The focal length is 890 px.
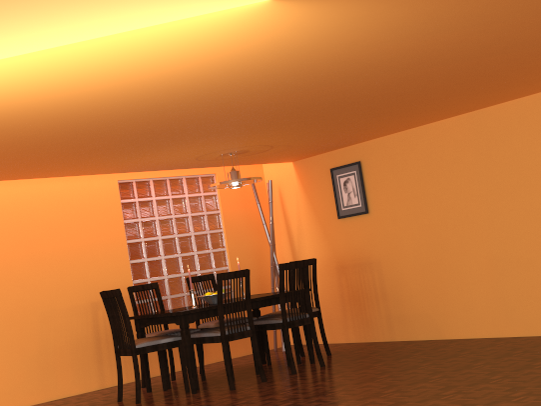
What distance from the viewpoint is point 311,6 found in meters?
3.25

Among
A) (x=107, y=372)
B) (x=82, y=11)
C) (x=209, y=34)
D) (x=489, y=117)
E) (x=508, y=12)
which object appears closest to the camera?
(x=82, y=11)

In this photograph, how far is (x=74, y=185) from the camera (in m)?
7.28

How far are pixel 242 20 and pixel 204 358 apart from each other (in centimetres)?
507

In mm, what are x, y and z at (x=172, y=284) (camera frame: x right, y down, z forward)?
(-873, 722, 7793)

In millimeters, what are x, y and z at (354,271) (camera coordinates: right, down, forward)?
(739, 605, 7864)

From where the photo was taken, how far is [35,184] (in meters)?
7.05

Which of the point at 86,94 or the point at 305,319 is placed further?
the point at 305,319

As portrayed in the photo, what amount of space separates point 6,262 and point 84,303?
2.47 ft

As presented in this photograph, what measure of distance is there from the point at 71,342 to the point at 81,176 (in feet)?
4.54

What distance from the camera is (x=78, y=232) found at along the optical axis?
7.24 meters

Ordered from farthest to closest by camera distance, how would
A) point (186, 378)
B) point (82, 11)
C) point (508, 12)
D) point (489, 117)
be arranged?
point (489, 117)
point (186, 378)
point (508, 12)
point (82, 11)

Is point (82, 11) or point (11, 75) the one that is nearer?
point (82, 11)

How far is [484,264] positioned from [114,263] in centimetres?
300

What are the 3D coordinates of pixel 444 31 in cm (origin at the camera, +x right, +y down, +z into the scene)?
(76, -75, 401)

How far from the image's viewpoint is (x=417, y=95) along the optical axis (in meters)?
5.66

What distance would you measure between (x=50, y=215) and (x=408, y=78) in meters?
3.38

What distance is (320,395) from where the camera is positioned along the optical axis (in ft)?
17.2

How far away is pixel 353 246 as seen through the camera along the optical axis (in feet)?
25.8

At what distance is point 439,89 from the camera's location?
557 cm

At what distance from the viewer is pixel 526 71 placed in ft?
17.8

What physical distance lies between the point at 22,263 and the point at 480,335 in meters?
3.62

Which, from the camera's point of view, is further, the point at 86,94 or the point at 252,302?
the point at 252,302
